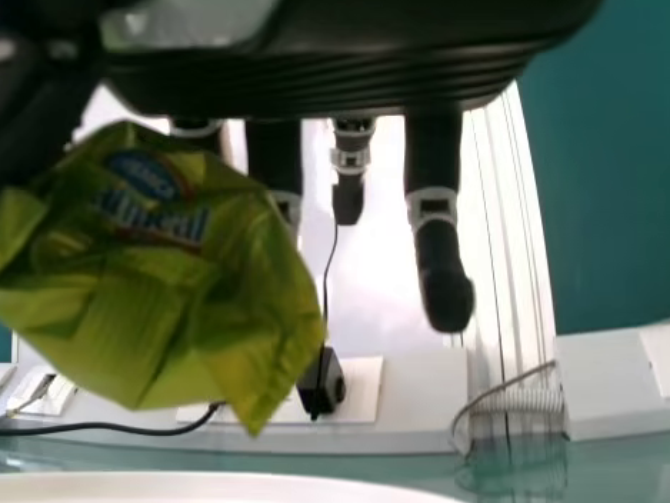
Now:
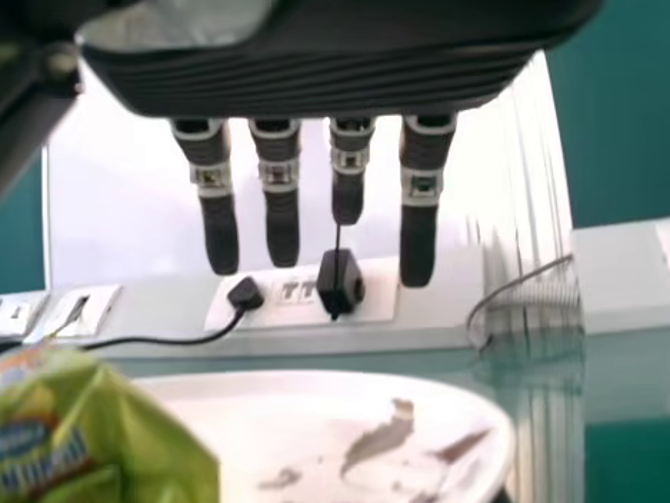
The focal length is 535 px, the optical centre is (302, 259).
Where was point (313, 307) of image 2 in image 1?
[292, 405]
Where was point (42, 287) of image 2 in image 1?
[7, 360]
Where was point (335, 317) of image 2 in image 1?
[314, 417]
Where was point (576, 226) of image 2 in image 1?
[559, 332]
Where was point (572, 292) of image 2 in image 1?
[556, 398]
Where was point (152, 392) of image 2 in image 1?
[125, 486]
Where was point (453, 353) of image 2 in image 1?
[436, 459]
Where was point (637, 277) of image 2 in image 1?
[622, 384]
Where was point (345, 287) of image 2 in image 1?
[326, 386]
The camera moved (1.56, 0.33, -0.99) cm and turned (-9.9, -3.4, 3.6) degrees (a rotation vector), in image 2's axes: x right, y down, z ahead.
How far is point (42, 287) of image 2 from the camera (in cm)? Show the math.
Match in image 1: (7, 360)
Lens distortion: too large to triangulate
Depth ≈ 83.3 cm
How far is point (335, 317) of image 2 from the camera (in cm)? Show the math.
Match in image 1: (314, 417)
Lens distortion: small
Corrected for the turn = (314, 417) rotated by (9.9, 3.4, -3.6) degrees = (352, 319)
Parallax in x = 352 − 335 = 17 px
Pixels from centre = 352 − 302 = 50 px
Depth = (focal length × move right − pixels from centre × move ahead) / parallax = (535 × 1.56 − 50 × (-0.99)) / 17 = (834.6 − (-49.5)) / 17 = 884.1 / 17 = 52.0 cm
